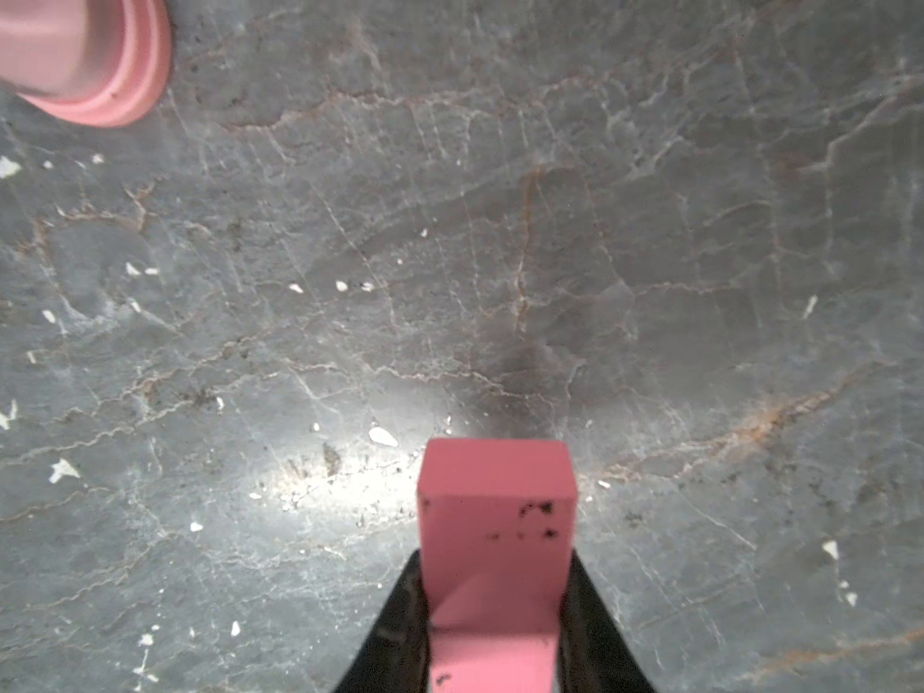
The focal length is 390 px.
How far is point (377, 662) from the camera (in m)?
0.06
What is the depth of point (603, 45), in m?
0.10
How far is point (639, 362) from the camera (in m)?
0.12
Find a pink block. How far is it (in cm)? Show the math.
Location: (496, 489)
Endpoints: (422, 565), (569, 565)
Size in the image = 569 - 422 = 147 px
Actual size ≈ 2.8 cm
Distance from the camera = focal length × actual size / size in the image = 390 × 2.8 / 147 = 7.4 cm
